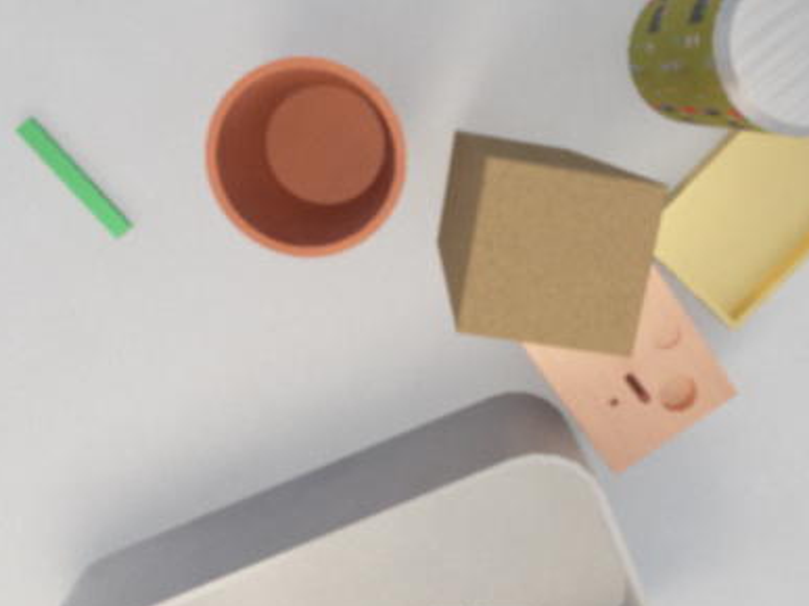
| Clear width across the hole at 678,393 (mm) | 18 |
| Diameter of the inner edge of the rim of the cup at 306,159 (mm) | 66 |
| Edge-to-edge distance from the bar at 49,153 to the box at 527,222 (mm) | 142 |
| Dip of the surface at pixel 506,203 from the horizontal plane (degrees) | 0 |
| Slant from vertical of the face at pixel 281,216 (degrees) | 4 |
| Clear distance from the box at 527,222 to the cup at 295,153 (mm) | 21 |
